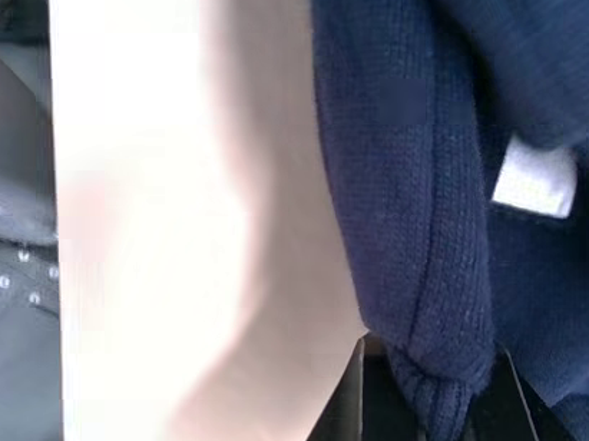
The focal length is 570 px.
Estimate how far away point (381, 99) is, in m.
0.069
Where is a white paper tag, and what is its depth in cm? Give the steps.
Position in the image: (538, 181)
Opposite edges: (502, 169), (575, 187)
Span in the image = sqrt((575 - 502)^2 + (187 - 169)^2) = 75 px
Actual span ≈ 1.1 cm
Depth = focal length * actual span / span in the image = 570 * 1.1 / 75 = 8.4 cm
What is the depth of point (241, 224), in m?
0.129
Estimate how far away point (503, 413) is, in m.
0.068
